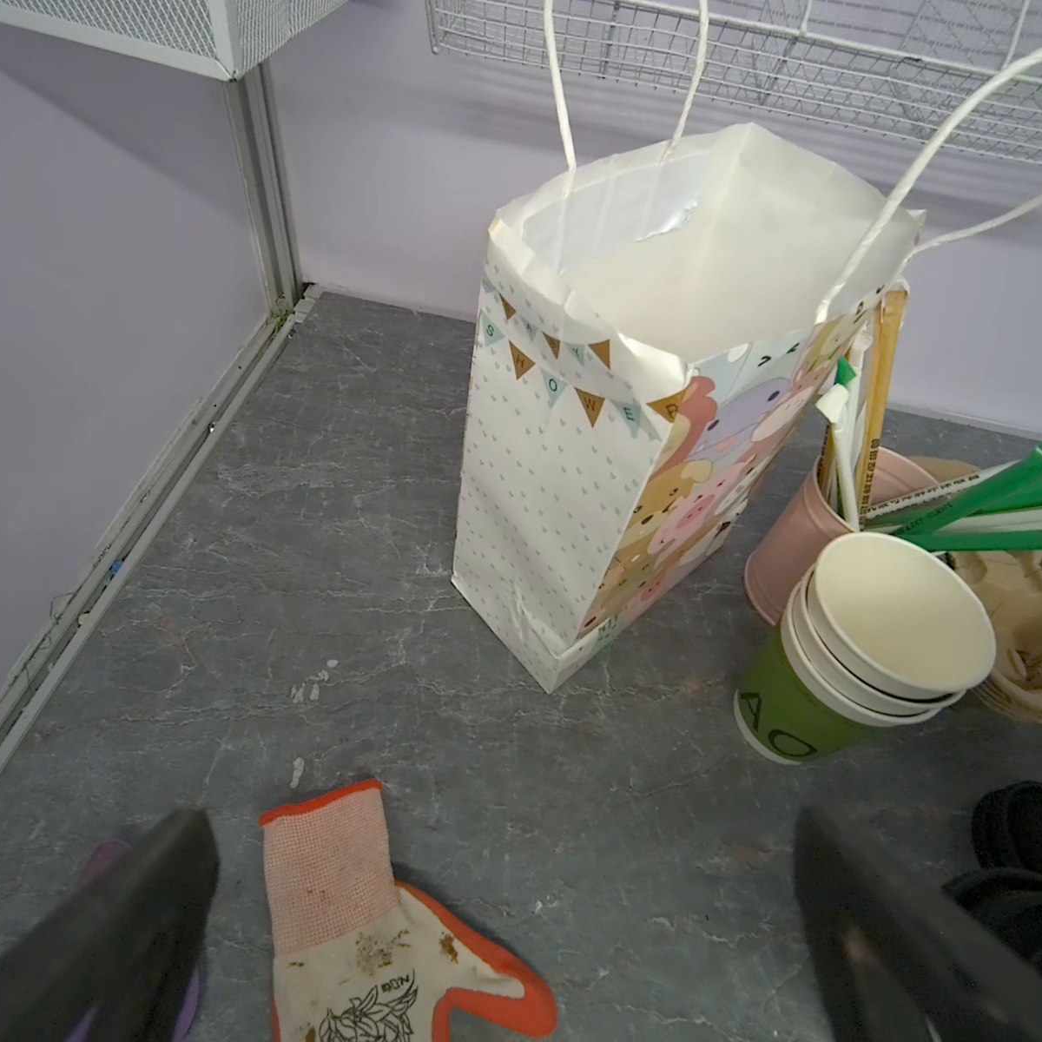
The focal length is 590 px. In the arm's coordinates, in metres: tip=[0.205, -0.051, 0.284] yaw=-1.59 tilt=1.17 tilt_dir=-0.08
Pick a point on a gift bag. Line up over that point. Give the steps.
Gift bag: pixel (556, 467)
Where the gripper would land: (426, 974)
Offset right in the image ≈ 0.046 m
Offset up in the image ≈ 0.176 m
Image right, in the arm's axes = (cos(yaw), sin(yaw)) = (cos(-1.59), sin(-1.59)) = (-0.019, -1.000)
Image up, in the arm's axes = (-sin(yaw), cos(yaw)) = (1.000, -0.019)
Move = offset right * image right + offset up * image up = 0.046 * (-0.019, -1.000) + 0.176 * (1.000, -0.019) = (0.175, -0.049) m
Goal = tip + move = (0.205, -0.051) + (0.175, -0.049) = (0.380, -0.100) m
Length of the move = sqrt(0.175^2 + (-0.049)^2) = 0.182 m
Already lined up (within 0.02 m)? 0.182 >= 0.02, so no
